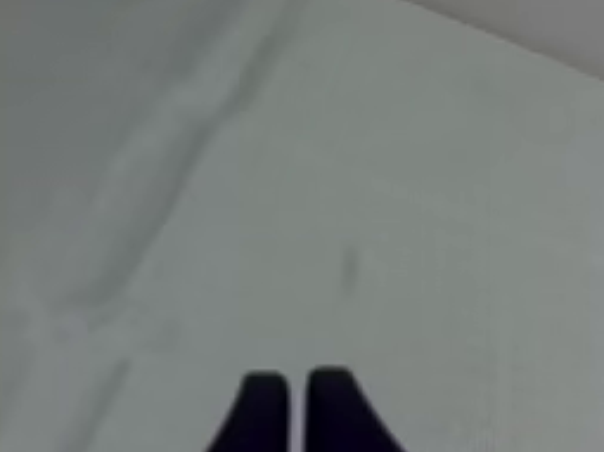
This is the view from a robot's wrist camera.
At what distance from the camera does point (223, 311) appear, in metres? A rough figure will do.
0.37 m

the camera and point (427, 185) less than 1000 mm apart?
yes

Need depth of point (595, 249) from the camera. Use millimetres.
470 mm

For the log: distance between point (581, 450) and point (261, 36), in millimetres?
307 mm

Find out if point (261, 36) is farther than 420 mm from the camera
yes

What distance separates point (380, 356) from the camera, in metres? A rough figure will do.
0.38 m

